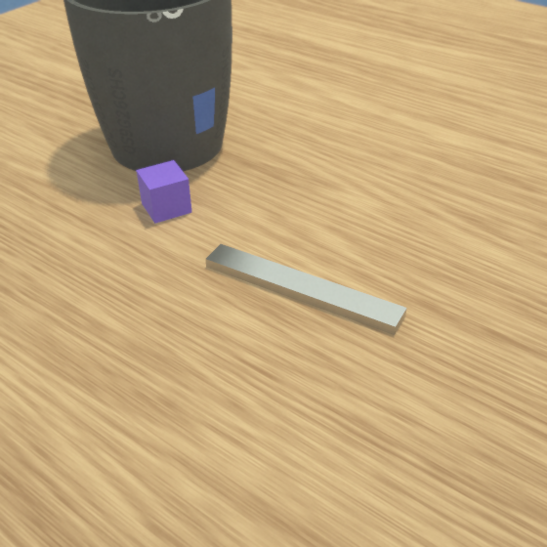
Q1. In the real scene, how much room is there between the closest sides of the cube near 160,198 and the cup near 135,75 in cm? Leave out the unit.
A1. 1.7

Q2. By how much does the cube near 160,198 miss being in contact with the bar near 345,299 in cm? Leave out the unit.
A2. 3.9

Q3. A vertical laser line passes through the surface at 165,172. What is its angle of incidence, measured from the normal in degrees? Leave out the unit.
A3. 0

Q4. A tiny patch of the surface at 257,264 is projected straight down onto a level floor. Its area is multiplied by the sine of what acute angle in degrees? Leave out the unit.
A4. 90

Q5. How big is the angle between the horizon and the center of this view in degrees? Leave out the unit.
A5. 40

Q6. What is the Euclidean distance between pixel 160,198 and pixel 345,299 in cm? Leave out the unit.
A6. 11.5

